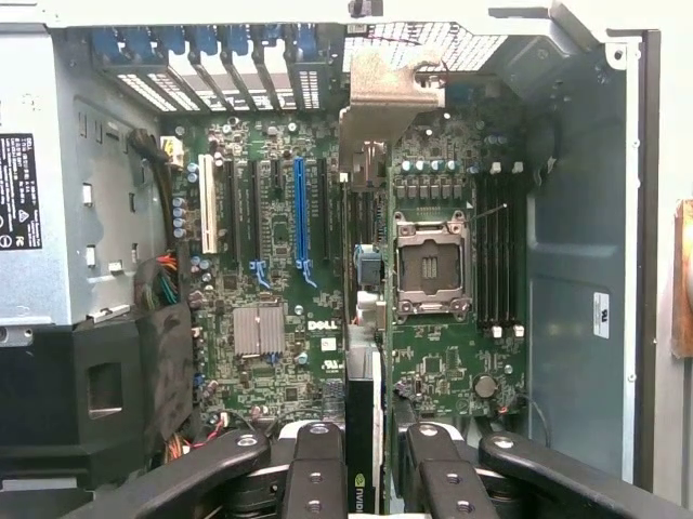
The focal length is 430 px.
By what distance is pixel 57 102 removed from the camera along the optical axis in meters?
0.236

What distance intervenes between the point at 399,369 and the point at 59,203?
296mm

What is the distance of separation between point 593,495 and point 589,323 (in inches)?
9.99

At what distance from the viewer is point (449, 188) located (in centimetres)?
38.9

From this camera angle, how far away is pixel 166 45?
26.1cm

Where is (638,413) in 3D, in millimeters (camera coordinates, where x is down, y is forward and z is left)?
(89, 251, -174)

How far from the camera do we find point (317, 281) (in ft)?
1.278

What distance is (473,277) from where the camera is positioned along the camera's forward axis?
39.4 cm

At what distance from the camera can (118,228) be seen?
0.984ft

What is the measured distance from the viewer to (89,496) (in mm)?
255

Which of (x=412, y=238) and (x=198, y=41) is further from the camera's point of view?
(x=412, y=238)

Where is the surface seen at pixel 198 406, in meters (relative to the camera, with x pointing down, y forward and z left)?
(0.131, 0.392, 0.136)

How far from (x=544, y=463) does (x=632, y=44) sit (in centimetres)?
25.5

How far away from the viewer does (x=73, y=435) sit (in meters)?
0.244

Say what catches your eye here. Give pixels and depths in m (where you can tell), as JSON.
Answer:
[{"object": "motherboard", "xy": [271, 280], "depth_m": 0.388}, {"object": "gpu", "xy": [362, 416]}]

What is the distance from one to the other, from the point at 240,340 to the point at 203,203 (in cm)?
12.5

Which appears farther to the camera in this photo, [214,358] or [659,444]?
[214,358]

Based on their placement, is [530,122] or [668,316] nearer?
[668,316]
